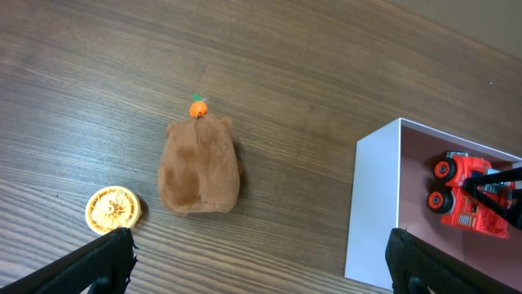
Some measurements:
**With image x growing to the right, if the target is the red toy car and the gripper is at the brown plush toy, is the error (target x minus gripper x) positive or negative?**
positive

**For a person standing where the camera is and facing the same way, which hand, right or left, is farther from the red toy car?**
left

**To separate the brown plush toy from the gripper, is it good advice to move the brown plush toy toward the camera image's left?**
yes

